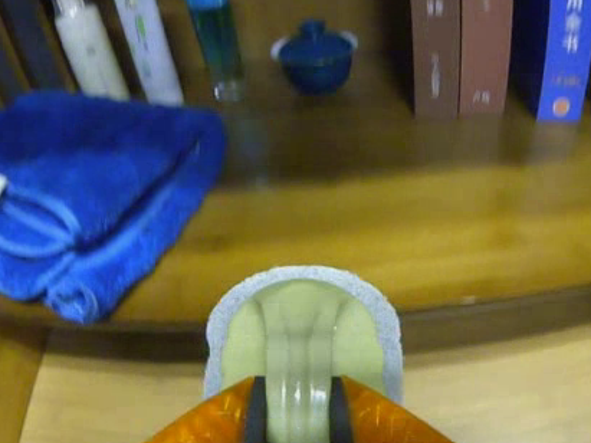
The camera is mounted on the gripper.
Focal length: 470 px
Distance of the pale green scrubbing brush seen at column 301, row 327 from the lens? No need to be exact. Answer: approx. 15cm
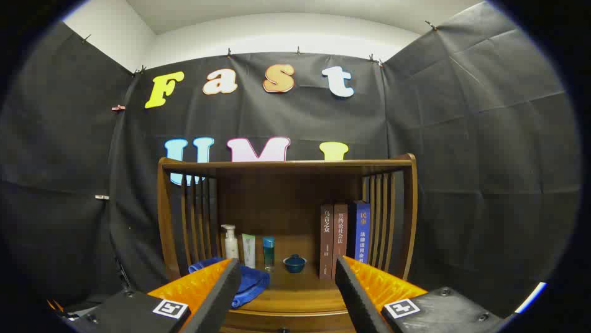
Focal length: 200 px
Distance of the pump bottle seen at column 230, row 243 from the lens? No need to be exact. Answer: approx. 59cm
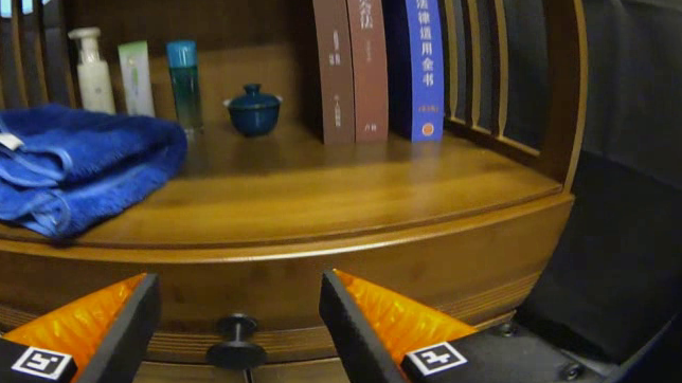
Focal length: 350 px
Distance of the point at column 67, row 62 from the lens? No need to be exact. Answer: approx. 35cm
